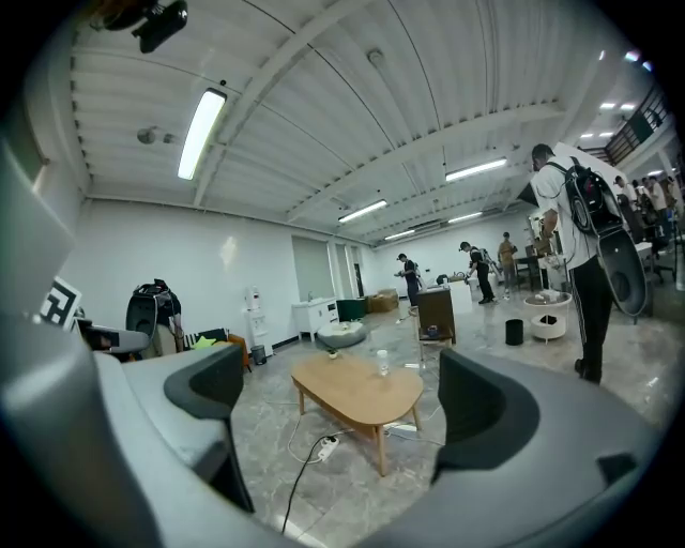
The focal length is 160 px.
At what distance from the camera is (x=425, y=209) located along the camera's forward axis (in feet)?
14.008

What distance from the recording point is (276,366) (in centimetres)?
207.5

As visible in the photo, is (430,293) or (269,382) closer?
(269,382)

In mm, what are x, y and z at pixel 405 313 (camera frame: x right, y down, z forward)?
(1780, 1188, 4135)

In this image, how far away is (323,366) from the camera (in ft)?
3.681

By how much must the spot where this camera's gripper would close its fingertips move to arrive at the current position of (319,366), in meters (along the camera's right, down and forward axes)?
(-0.153, 0.701, 1.026)

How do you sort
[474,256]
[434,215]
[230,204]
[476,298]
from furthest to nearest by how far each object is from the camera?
[434,215], [476,298], [474,256], [230,204]

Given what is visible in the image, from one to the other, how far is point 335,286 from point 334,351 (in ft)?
11.674

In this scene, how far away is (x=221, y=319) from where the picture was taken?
7.235 ft

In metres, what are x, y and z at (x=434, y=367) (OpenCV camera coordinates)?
(1.012, 1.057, 1.427)

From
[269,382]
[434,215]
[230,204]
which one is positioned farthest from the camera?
[434,215]

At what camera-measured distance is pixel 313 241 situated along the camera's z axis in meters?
4.412

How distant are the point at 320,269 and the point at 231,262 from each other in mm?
2357

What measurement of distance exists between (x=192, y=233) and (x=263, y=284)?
157.3 cm

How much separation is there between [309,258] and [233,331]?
8.218ft

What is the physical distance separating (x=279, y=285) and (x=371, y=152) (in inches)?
116.36

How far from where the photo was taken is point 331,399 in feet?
2.351

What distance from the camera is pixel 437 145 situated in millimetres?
1622

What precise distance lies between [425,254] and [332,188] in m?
3.898

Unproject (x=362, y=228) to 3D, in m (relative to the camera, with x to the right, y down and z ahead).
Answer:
(0.710, -1.319, 5.006)

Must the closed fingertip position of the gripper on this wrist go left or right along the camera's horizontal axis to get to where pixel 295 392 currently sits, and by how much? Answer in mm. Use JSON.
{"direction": "left", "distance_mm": 453}

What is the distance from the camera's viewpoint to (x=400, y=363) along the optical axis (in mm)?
1715

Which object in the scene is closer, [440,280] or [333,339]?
[333,339]

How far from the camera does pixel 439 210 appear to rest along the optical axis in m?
4.378

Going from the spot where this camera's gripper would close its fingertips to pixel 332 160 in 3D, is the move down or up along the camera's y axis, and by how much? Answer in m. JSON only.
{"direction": "up", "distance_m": 1.654}

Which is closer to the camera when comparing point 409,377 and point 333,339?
point 409,377

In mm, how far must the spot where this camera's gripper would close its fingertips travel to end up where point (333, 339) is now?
2726
